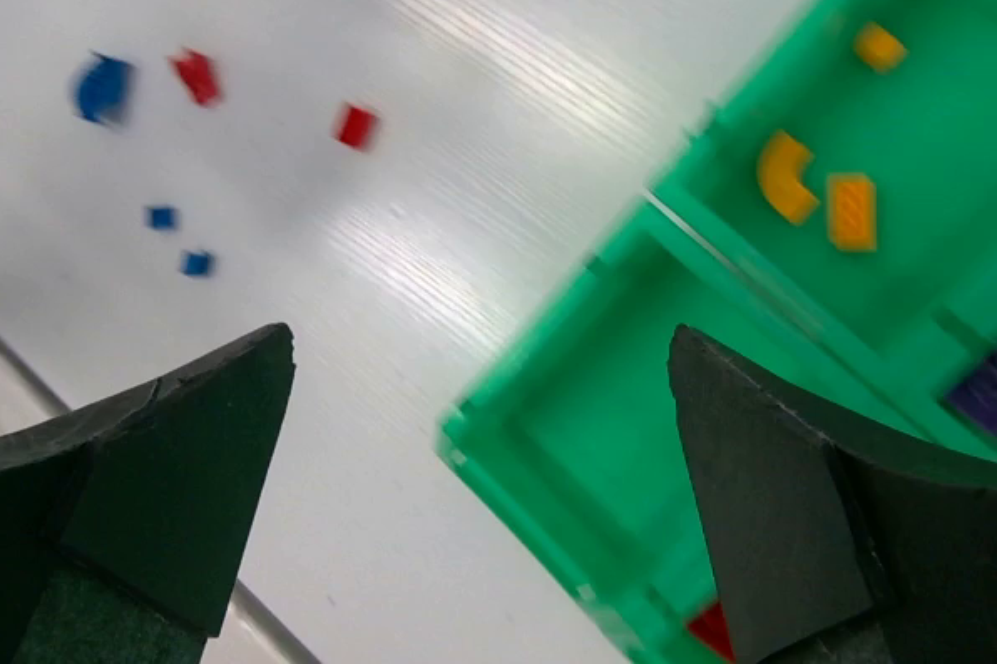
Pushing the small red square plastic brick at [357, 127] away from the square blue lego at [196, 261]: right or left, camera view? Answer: Right
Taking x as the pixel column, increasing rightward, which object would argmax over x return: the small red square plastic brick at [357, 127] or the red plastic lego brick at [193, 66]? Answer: The small red square plastic brick
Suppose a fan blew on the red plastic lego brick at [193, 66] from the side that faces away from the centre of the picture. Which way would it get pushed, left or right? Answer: Right
